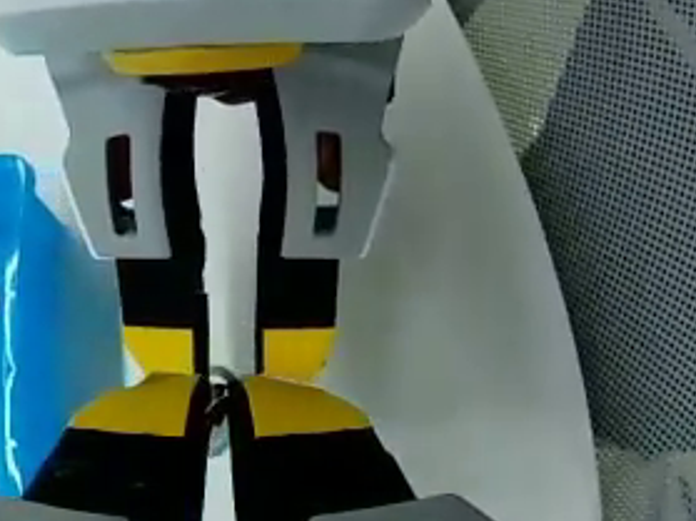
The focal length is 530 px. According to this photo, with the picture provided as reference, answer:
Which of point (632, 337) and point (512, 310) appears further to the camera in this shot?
point (632, 337)

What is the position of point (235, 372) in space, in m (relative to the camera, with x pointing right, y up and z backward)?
(-0.044, -0.047, -0.210)

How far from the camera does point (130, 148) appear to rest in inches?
4.75

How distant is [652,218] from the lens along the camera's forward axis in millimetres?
268

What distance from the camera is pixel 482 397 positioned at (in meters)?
0.226

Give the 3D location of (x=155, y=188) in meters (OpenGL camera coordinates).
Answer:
(-0.048, 0.018, -0.126)

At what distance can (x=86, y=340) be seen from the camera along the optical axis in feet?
0.675

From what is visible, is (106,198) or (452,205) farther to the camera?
(452,205)

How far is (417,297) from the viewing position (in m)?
0.234

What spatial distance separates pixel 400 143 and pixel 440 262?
0.062 meters

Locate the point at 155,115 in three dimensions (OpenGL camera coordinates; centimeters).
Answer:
(-4.6, 3.4, -11.6)

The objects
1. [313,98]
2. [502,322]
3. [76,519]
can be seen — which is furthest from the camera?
[502,322]

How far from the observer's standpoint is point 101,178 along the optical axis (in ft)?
0.400

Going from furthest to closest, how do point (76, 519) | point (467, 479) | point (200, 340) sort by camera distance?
point (467, 479)
point (200, 340)
point (76, 519)

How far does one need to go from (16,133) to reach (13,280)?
111 mm

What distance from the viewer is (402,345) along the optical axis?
0.746 feet

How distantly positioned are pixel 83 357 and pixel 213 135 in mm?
121

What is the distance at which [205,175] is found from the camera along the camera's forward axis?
234mm

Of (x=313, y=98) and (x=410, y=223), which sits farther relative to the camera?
(x=410, y=223)

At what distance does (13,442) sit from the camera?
5.59 inches

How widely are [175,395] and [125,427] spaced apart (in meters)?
0.023

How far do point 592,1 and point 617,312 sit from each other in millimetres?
184

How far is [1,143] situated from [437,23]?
25.1cm
